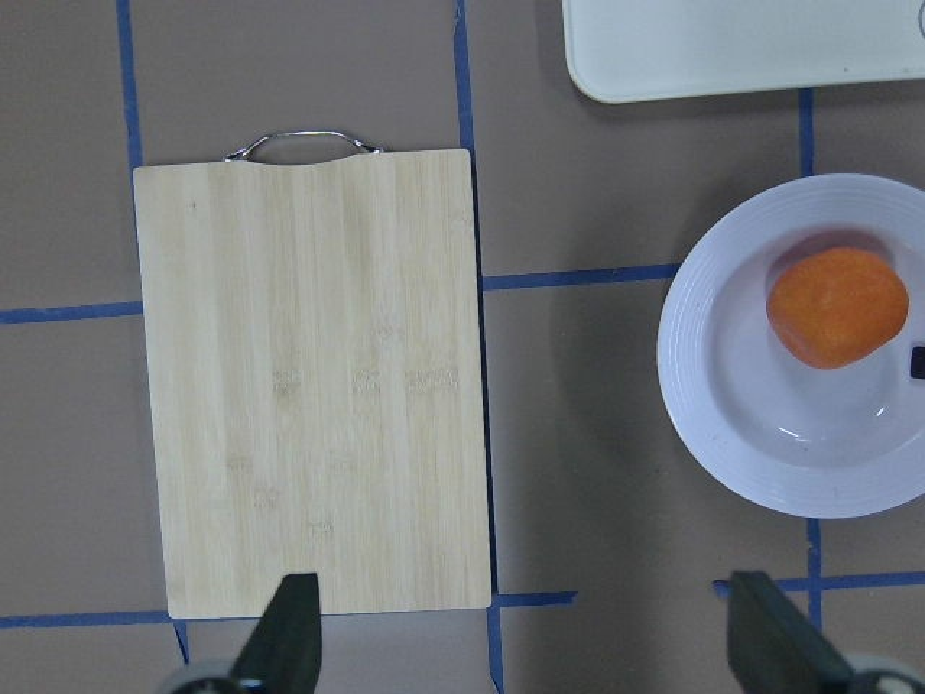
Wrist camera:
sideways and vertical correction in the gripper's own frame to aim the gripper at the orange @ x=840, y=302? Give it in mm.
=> right: 224 / up: 57
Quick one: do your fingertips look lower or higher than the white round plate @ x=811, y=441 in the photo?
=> lower
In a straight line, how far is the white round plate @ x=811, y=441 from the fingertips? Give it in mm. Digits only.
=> 400
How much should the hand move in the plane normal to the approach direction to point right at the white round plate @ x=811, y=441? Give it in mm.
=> right: 234 / down: 45
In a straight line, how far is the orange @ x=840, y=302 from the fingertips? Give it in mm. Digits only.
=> 361
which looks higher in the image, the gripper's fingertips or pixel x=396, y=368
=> pixel x=396, y=368
